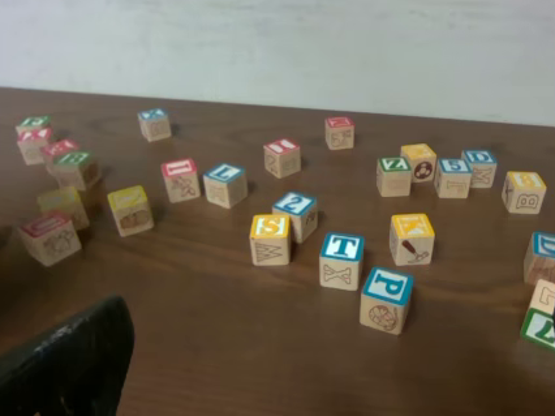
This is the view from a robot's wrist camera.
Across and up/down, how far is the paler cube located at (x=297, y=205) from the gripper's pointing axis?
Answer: 3.9 centimetres left; 10.0 centimetres down
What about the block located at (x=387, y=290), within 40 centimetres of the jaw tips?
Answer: yes
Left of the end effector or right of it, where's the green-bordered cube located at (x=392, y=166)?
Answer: right
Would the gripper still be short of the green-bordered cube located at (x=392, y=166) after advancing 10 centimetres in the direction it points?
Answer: yes
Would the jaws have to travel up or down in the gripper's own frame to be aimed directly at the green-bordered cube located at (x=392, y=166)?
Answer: down
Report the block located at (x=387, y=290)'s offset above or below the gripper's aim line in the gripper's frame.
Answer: 11.2 centimetres down
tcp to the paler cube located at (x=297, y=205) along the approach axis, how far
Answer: 25.0 centimetres
